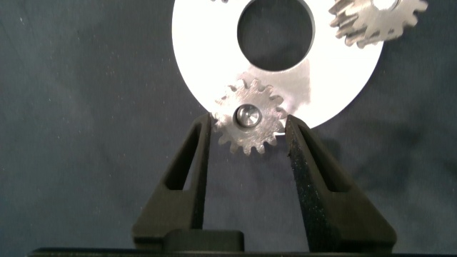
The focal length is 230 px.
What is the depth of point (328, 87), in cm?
15.3
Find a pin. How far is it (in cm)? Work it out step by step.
Position in the image: (248, 113)
Endpoints: (235, 116), (261, 116)
Size in pixels = 261 - 235 = 26 px
Real size ≈ 1.4 cm
Depth = focal length × real size / size in pixels = 230 × 1.4 / 26 = 12.4 cm
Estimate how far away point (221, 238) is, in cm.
6.2
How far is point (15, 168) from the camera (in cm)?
19.3
